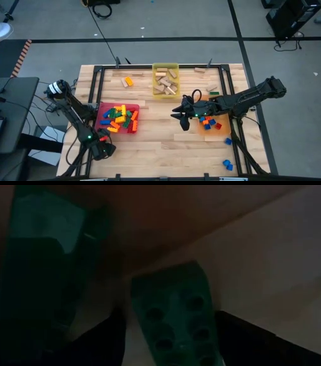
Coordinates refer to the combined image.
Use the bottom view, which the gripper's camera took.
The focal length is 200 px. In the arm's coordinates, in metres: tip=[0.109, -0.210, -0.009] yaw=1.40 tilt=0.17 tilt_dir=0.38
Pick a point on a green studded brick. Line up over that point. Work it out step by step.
Green studded brick: at (180, 326)
Going straight down, the gripper lands at: (171, 318)
Gap right in the image: about 0.000 m
Gap up in the image: about 0.010 m (measured in the arm's xy plane; from this camera angle, the point appears below the landing spot)
Image right, in the arm's axes = (cos(yaw), sin(yaw)) = (cos(1.40), sin(1.40)) = (0.170, 0.985)
Image up, in the arm's axes = (-sin(yaw), cos(yaw)) = (-0.985, 0.170)
Move = gap right * image right + gap up * image up = 0.000 * (0.170, 0.985) + 0.010 * (-0.985, 0.170) = (-0.010, 0.002) m
Goal = tip + move = (0.109, -0.210) + (-0.010, 0.002) = (0.099, -0.208) m
Length of the move = sqrt((-0.010)^2 + 0.002^2) = 0.010 m
Lined up before moving (within 0.02 m)? 0.010 < 0.02, so yes
